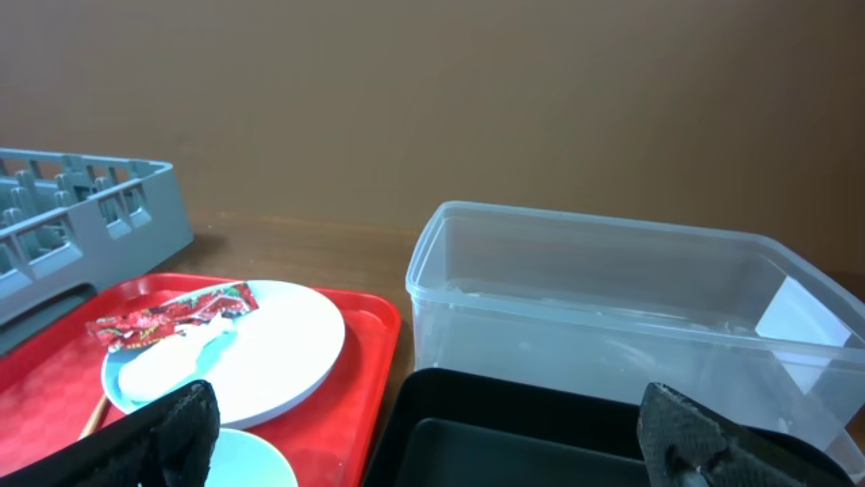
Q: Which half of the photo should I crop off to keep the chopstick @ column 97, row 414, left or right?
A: Right.
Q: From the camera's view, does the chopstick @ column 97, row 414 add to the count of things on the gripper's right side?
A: No.
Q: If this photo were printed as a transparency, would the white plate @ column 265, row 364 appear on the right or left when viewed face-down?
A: Right.
